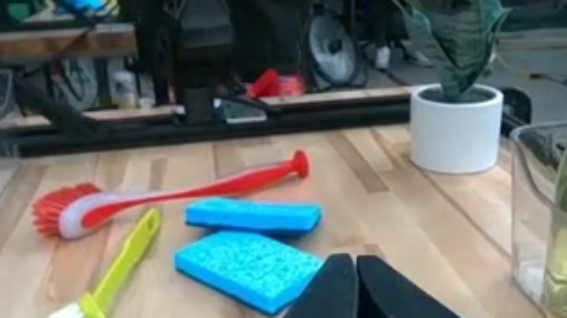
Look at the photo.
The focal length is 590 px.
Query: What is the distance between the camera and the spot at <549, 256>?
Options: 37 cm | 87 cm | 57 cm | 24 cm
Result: 37 cm
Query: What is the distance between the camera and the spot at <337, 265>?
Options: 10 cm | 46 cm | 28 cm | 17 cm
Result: 10 cm
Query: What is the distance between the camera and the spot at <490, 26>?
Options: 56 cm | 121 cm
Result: 56 cm
